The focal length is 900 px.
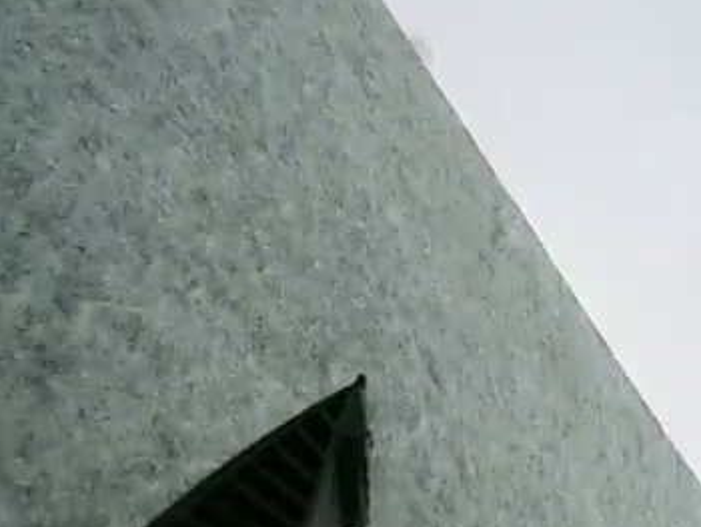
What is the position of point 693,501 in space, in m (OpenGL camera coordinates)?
(0.210, -0.146, -0.539)

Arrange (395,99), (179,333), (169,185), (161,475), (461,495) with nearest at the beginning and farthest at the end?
(161,475)
(179,333)
(169,185)
(461,495)
(395,99)

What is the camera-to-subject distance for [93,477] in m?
0.210

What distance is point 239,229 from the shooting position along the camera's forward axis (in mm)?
285

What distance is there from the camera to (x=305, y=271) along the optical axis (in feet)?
1.002

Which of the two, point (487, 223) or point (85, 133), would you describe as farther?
point (487, 223)

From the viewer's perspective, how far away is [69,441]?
0.682 ft

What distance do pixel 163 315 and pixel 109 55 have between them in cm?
8.0

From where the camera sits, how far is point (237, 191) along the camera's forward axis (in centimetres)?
29.2

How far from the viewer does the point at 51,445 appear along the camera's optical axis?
0.669 ft

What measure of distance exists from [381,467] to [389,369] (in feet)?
0.129

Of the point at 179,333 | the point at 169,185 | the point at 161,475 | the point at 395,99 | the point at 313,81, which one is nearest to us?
the point at 161,475

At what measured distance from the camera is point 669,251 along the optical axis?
47.7cm

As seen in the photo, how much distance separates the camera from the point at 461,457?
0.341 metres

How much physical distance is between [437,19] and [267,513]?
36.8cm

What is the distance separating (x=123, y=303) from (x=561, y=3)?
27.5 centimetres

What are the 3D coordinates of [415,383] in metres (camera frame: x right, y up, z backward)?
(0.024, -0.045, -0.335)

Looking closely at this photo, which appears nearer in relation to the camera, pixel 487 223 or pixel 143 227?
pixel 143 227

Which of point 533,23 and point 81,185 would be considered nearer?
point 81,185

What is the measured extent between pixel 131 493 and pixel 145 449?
1.2 cm

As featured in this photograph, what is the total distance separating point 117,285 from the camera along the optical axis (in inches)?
9.33

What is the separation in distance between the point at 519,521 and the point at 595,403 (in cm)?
13.2

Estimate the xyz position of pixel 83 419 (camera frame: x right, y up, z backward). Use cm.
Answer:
(-6.2, -3.6, -21.3)
